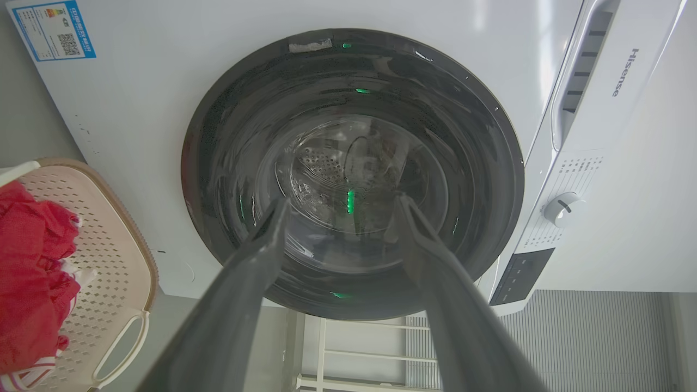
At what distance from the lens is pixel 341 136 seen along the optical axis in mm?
409

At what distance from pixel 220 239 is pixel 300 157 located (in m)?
0.200

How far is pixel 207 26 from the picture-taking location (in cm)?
32.0

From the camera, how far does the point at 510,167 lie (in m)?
0.349

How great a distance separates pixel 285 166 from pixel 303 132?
0.079 metres

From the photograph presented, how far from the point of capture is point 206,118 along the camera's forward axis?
349 mm

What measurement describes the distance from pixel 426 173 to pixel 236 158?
0.932 ft

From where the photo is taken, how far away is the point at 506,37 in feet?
0.970

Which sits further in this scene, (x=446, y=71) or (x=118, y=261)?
(x=118, y=261)

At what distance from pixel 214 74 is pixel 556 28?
0.414 meters

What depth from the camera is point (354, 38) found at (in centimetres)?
29.0

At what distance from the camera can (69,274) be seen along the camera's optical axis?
0.423 meters

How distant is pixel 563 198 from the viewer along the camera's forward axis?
0.406 meters

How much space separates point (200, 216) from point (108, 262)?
199mm

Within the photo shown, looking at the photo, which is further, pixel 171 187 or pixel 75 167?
pixel 171 187

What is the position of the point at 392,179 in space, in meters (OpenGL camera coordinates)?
(0.077, 0.012, -0.448)

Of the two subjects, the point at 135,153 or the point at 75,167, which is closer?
the point at 75,167

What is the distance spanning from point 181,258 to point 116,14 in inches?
17.69

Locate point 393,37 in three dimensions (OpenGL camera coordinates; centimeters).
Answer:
(5.2, 16.3, -28.9)

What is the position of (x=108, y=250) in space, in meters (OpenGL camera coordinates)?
(-0.407, -0.110, -0.441)

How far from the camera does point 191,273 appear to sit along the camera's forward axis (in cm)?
58.9
